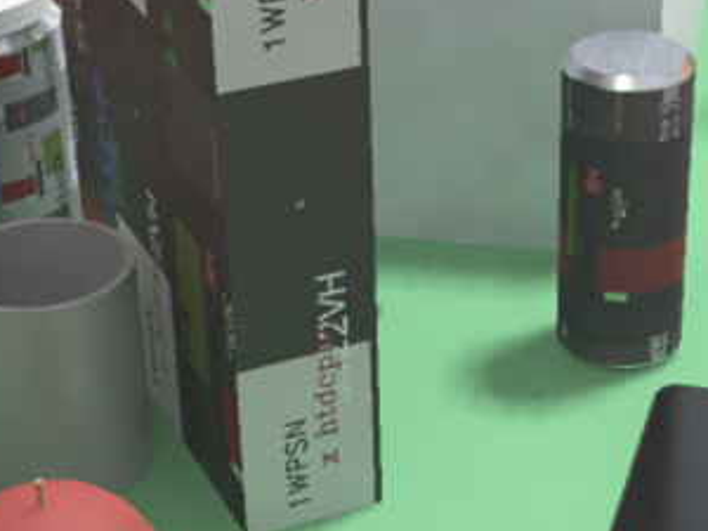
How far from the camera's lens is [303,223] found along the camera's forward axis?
2.441 feet

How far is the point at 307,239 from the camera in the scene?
748 millimetres

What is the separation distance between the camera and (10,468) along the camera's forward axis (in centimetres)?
80.8

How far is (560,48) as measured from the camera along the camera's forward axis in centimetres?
93.4

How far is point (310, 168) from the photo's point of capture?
735 mm

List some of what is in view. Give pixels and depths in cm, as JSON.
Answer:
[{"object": "box", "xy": [225, 79], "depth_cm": 70.7}, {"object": "mug", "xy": [34, 359], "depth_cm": 78.2}]

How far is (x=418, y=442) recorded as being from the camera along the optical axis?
2.788 feet

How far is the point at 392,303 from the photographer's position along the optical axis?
0.95 metres
